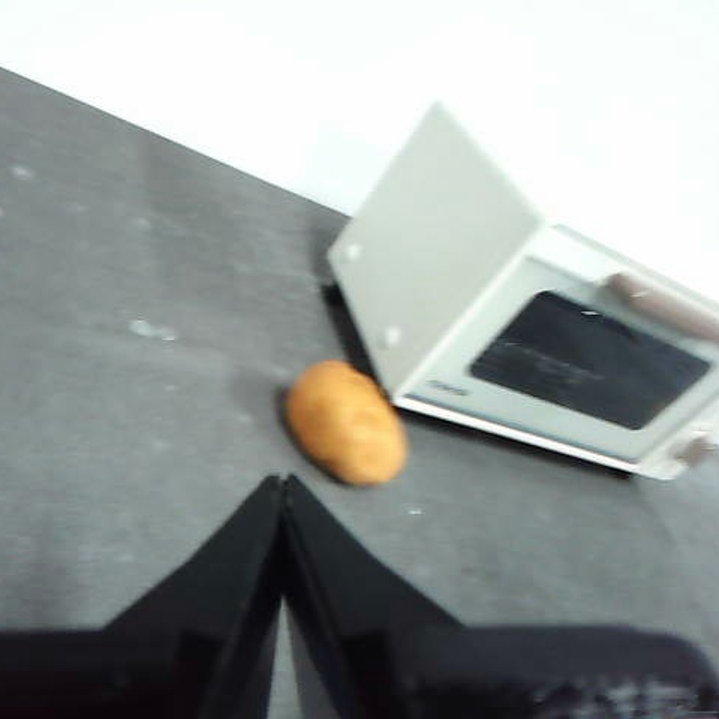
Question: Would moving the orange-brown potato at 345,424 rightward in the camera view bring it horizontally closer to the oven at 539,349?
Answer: yes

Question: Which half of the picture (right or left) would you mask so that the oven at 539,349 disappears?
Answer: right

